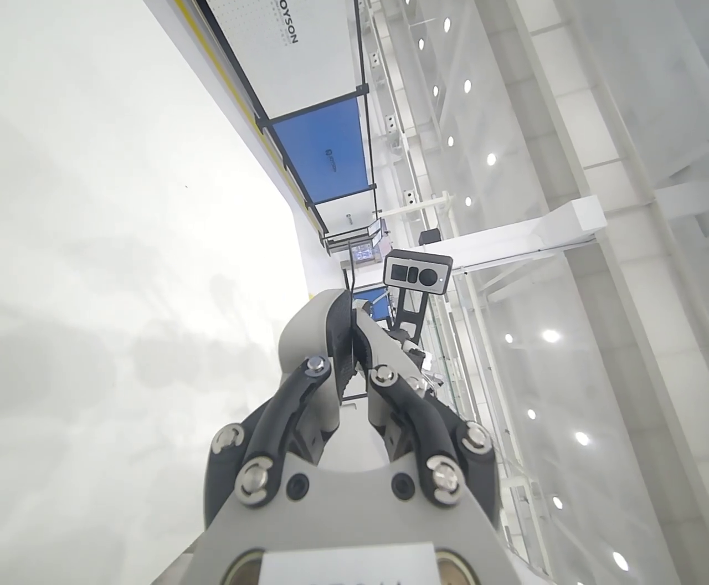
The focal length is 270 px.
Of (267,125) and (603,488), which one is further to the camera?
(603,488)

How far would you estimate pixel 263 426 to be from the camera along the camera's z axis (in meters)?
0.073

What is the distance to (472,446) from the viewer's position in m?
0.070

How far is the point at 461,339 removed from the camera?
5.842 m

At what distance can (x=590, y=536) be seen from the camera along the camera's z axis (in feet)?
11.272

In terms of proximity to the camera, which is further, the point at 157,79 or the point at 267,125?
the point at 267,125

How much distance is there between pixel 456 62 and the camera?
468.5cm

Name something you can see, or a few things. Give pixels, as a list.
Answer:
- zip tie (351, 267)

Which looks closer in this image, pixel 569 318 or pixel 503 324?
pixel 569 318

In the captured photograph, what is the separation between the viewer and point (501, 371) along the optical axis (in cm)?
511.9

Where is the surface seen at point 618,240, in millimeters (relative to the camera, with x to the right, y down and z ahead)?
(3044, -774, 2765)

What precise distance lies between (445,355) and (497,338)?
46.55 inches

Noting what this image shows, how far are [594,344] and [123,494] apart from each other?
458.9 cm

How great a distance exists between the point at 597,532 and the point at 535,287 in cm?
363.2

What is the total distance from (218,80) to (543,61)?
12.370 feet

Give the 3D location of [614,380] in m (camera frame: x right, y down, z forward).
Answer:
(3.318, 0.906, 3.062)

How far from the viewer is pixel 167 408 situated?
21.5 cm

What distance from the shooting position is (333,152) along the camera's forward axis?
8.994 feet
